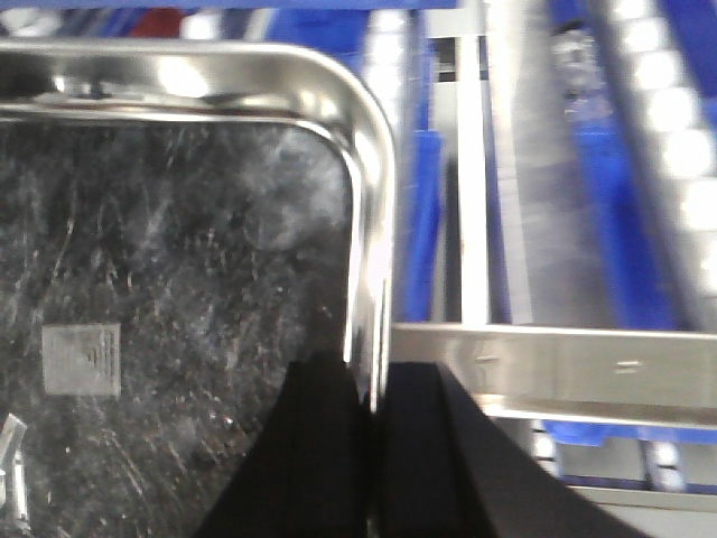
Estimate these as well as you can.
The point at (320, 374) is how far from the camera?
Approximately 106 millimetres.
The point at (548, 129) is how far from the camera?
Approximately 329 millimetres.
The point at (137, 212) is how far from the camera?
Approximately 149 millimetres.
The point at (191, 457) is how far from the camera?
Approximately 136 millimetres.
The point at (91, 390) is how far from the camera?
Approximately 141 millimetres.
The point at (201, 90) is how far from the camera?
Approximately 155 millimetres.
